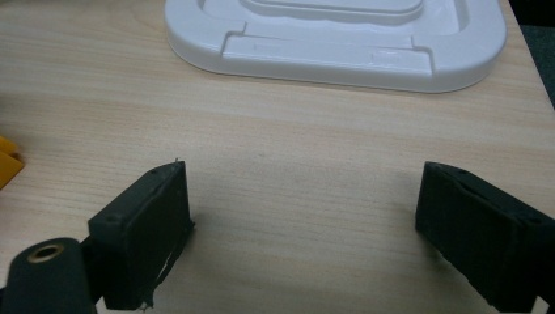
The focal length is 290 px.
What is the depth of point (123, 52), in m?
0.14
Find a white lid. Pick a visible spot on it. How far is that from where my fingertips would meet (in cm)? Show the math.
Where the fingertips would meet: at (299, 173), depth ≈ 11.2 cm
White lid: at (411, 45), depth ≈ 12.7 cm
Forward = object depth − fingertip depth = 12.7 − 11.2 = 1.5 cm
Right of the fingertips ≈ 5.2 cm
Down from the fingertips ≈ -5.7 cm
Distance = √(forward² + right² + down²) = √(1.5² + 5.2² + (-5.7)²) = 7.9 cm
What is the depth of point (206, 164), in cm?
11.2
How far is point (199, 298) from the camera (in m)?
0.09
